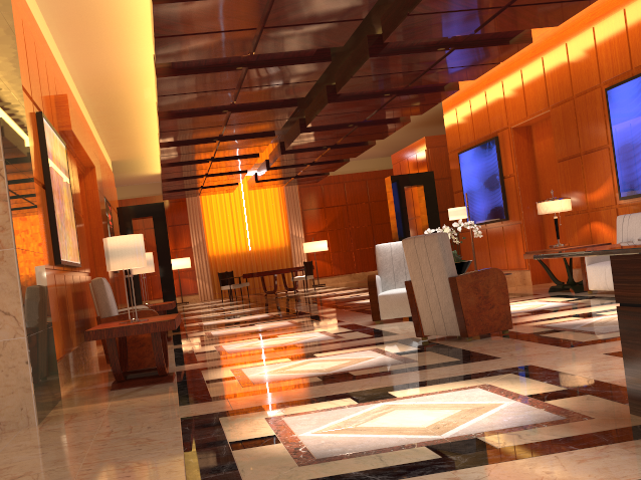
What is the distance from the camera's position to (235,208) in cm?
3039

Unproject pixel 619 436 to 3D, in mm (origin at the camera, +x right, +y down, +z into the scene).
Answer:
(1200, 790, 3590)

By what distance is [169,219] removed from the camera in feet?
98.8

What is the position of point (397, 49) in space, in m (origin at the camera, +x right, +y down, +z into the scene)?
(0.96, -2.38, 11.23)

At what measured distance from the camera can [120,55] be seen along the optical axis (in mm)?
12931

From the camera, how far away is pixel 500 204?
50.9 ft

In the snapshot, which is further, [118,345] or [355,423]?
[118,345]

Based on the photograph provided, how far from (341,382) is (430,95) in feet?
30.2

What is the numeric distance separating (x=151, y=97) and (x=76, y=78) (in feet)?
7.60

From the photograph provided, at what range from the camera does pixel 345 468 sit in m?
3.61

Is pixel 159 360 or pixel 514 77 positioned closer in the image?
pixel 159 360

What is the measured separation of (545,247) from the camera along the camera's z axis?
49.0 feet

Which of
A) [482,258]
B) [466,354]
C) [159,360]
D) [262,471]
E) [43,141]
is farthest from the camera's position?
[482,258]

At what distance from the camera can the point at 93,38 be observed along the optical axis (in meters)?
11.9

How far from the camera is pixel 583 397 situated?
4.51 m

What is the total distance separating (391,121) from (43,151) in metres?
9.80

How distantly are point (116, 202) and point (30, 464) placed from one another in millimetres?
18309

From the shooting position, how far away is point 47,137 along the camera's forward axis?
860 centimetres

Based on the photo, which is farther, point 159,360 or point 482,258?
point 482,258

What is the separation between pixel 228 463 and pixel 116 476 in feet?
1.70

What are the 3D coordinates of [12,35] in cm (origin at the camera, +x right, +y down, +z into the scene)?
(-245, -163, 706)

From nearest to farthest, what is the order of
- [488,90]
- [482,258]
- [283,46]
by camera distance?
[283,46], [488,90], [482,258]

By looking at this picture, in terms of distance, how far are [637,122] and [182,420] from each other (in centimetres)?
771
